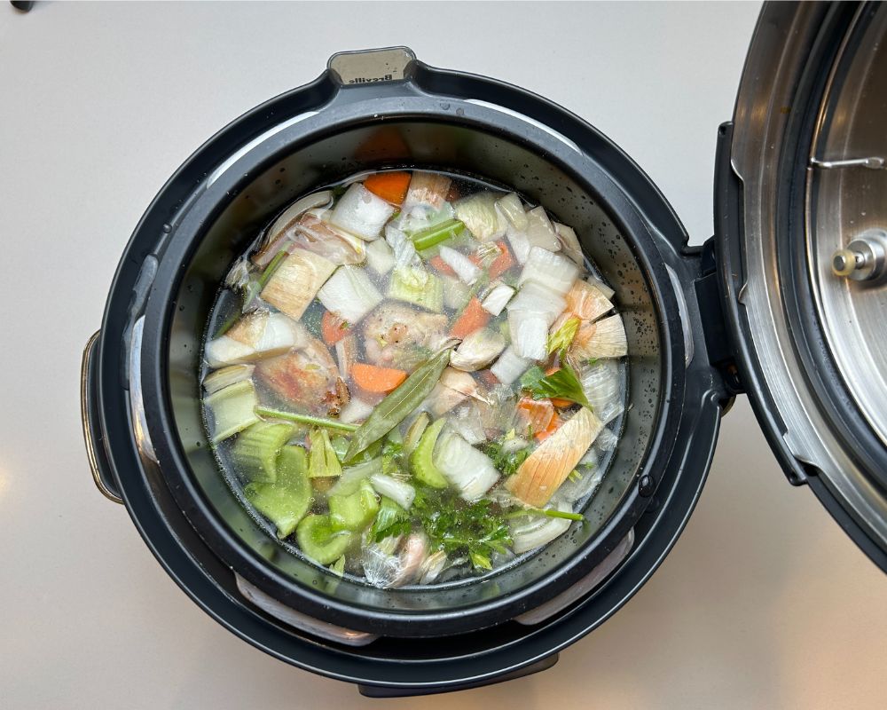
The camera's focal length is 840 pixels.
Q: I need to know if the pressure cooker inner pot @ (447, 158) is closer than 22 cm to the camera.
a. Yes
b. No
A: b
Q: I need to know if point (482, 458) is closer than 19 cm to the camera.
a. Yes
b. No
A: b
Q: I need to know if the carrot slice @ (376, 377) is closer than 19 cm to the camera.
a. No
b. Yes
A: a
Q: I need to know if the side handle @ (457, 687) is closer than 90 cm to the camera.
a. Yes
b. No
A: a
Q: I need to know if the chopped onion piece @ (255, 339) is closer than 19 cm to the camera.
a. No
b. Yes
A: a
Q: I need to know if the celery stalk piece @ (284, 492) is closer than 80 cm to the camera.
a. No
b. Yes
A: b
